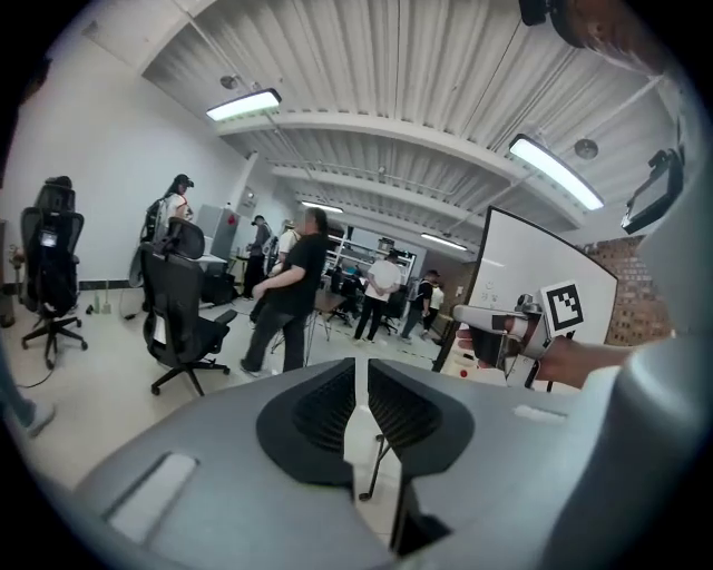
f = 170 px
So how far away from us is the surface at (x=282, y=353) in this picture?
The depth is 174.7 centimeters.

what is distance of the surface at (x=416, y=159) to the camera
The surface at (x=416, y=159) sits about 195.1 centimeters away.

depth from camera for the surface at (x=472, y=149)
The surface at (x=472, y=149) sits about 128.6 centimeters away.

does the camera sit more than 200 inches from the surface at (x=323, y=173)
no

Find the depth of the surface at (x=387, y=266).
I'd estimate 251.1 centimeters.

